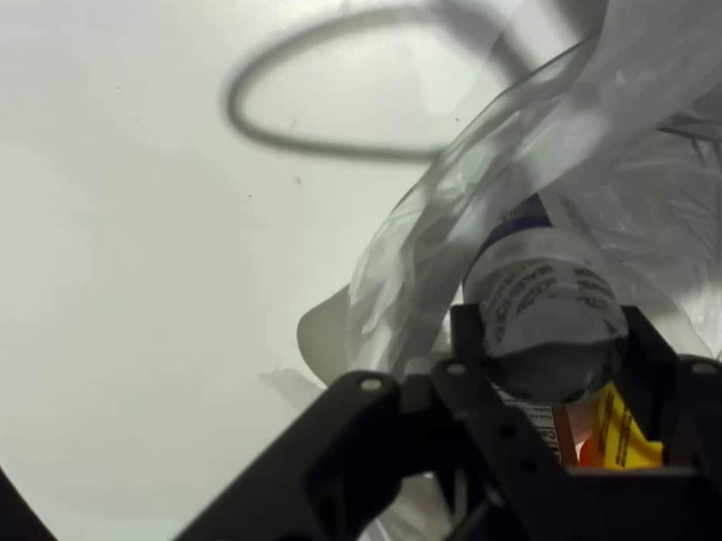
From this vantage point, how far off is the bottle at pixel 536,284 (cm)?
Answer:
Looks like 14.3 cm.
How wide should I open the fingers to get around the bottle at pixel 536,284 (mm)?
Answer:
Just about 34 mm.
